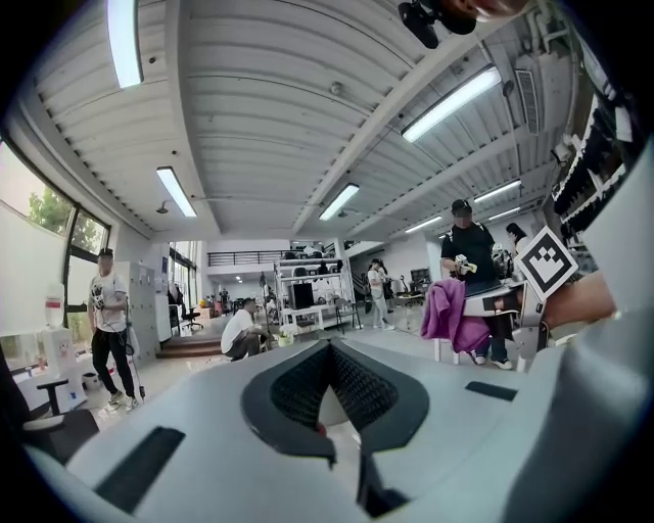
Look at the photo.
The actual distance between the surface at (x=203, y=170) and the surface at (x=308, y=311) is close to 9.4 feet.
Seen from the camera, the surface at (x=340, y=244) lies further off than the surface at (x=203, y=170) by about 10.6 feet.
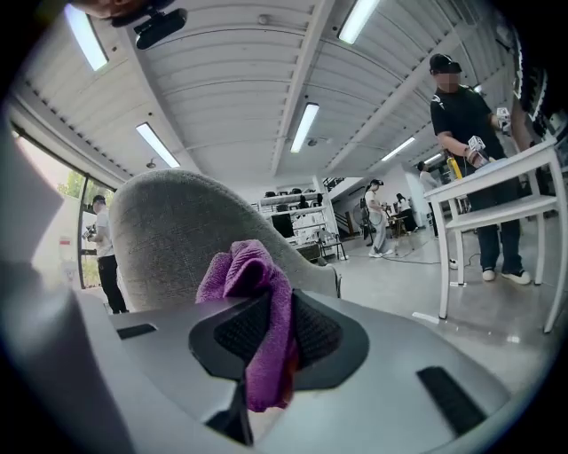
The actual distance between the surface at (x=312, y=143) and the surface at (x=302, y=102) is close to 2.7 feet.
Seen from the camera, the surface at (x=351, y=261) lies further off than the surface at (x=284, y=116) by about 2.4 feet.
